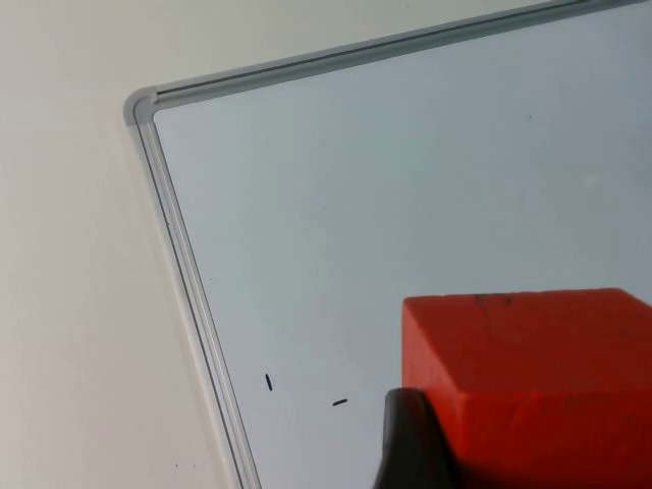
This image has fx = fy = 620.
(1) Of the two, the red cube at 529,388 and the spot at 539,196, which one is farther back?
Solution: the spot at 539,196
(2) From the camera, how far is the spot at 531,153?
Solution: approximately 457mm
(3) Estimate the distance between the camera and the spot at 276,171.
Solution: approximately 424mm
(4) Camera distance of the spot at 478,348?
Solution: approximately 118mm
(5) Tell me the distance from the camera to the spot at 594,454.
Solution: approximately 101mm
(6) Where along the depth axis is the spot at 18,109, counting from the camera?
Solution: approximately 414mm
